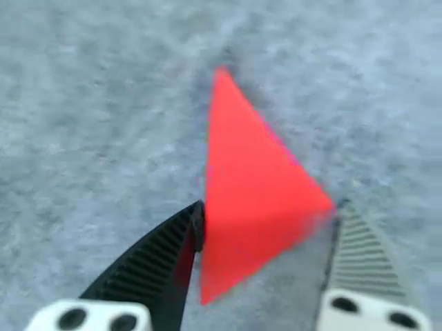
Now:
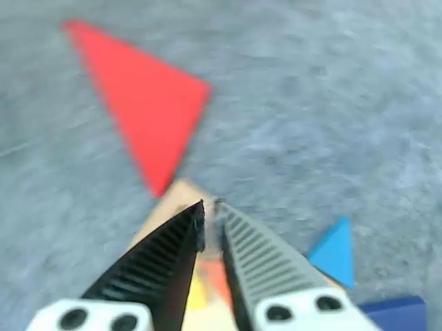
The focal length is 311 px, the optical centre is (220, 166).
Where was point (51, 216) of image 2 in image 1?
out of view
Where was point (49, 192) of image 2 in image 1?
out of view
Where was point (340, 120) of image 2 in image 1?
out of view
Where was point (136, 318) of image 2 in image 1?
on the gripper
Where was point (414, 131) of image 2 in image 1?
out of view
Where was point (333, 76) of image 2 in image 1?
out of view
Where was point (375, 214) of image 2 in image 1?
out of view
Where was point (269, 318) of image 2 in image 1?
on the gripper
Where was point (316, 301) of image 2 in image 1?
on the gripper
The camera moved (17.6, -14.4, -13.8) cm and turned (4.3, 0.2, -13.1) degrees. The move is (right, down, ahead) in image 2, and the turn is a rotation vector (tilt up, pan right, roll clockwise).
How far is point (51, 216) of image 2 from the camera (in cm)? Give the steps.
Same point in image 1: out of view, so can't triangulate
Depth by eye ≈ 19.3 cm
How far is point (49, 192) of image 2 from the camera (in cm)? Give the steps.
Same point in image 1: out of view, so can't triangulate
Depth by eye ≈ 18.8 cm
